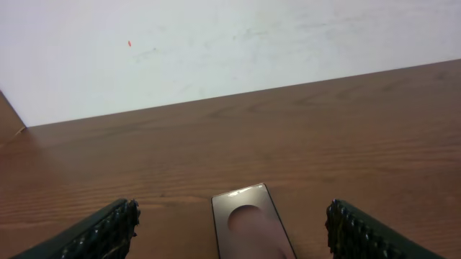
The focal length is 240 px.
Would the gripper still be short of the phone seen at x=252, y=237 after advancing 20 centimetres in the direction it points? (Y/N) N
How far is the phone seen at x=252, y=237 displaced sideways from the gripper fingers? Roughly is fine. 0.02 metres to the right
